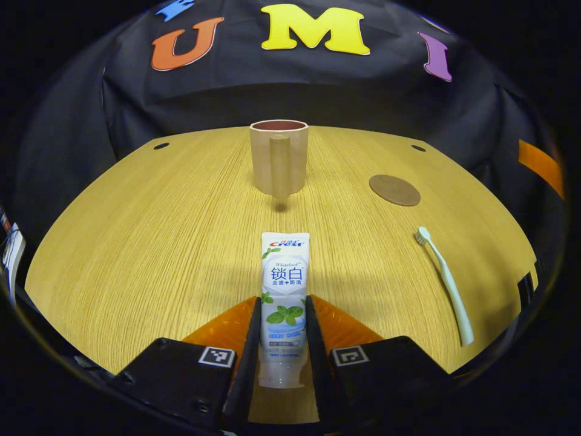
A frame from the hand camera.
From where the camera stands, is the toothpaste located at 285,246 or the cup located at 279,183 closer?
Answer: The toothpaste.
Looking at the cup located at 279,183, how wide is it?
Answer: 6.7 centimetres.
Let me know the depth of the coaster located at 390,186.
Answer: 27.5 centimetres.
